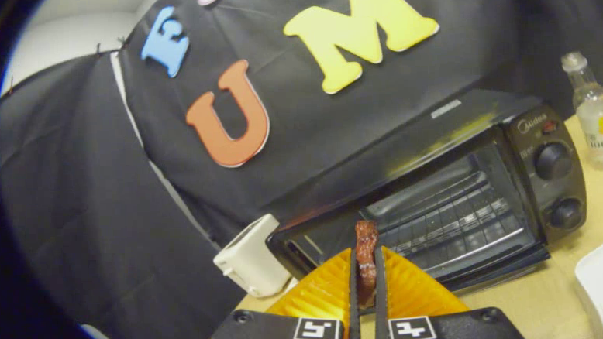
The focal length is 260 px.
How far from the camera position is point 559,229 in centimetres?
14.0

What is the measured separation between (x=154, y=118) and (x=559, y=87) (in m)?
1.390

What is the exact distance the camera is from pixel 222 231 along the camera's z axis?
37.03 inches

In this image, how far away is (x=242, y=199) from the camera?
844mm

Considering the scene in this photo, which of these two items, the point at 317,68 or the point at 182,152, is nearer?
the point at 317,68

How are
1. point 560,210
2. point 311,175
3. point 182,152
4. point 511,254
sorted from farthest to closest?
point 182,152 → point 311,175 → point 511,254 → point 560,210

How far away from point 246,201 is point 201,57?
586 mm

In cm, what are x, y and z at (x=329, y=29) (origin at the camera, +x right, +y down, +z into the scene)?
(5.3, -43.0, 57.9)

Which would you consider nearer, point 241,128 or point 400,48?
point 400,48

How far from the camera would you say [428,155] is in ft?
0.663

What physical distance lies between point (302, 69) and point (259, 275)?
617 millimetres

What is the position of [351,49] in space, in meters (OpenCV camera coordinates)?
(0.116, -0.353, 0.570)

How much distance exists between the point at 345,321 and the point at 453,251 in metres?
0.264

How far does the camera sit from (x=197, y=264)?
2.559ft

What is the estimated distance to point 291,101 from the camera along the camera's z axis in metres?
0.679

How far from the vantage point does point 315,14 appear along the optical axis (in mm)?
581

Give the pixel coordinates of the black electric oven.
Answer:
[461, 210]

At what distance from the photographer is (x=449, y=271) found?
0.234 m

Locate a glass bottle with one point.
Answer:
(595,109)
